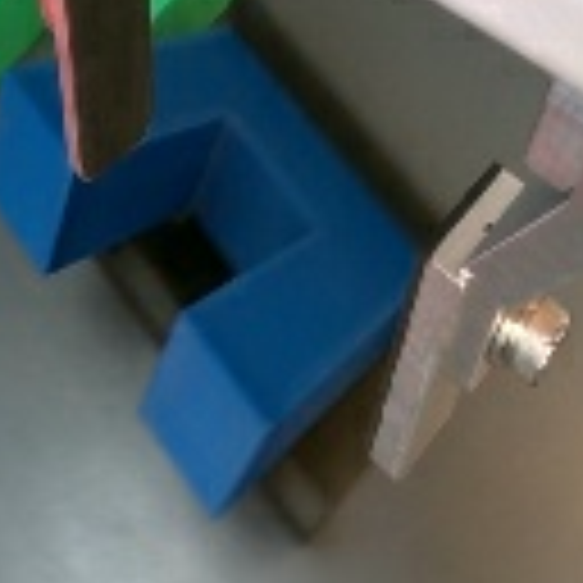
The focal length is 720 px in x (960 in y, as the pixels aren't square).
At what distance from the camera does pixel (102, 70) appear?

16.6 centimetres.

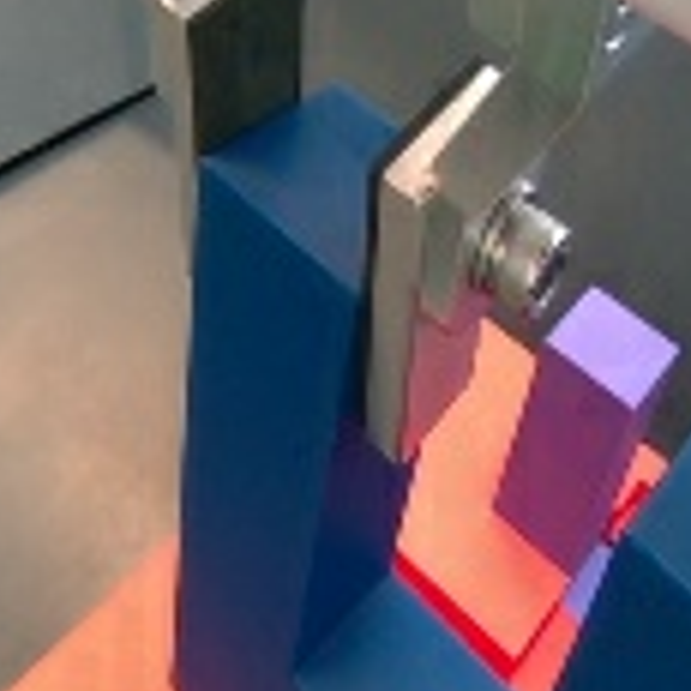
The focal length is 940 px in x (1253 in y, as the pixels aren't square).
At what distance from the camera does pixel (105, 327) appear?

41.2 centimetres.

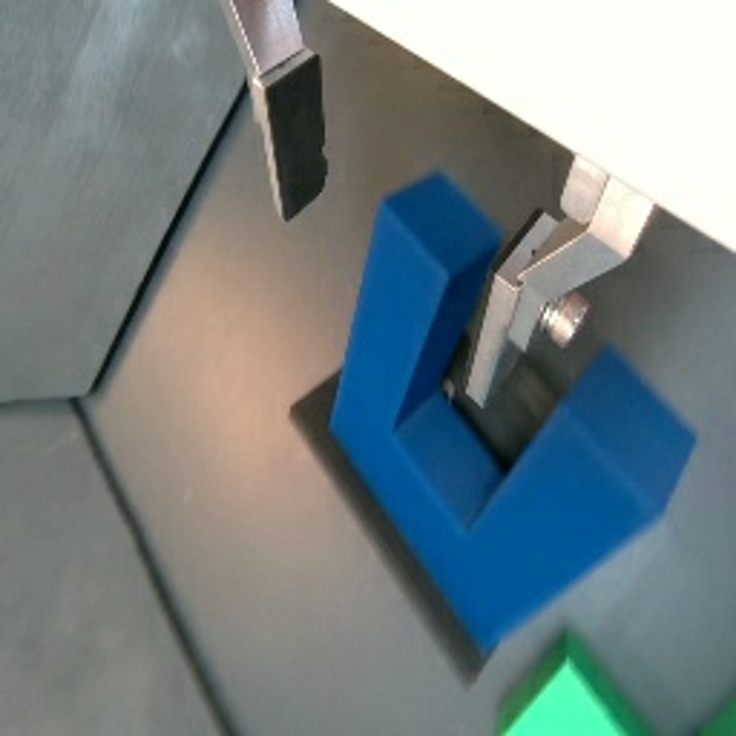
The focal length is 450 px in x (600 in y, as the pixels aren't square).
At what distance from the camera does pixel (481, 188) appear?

22.2 centimetres.

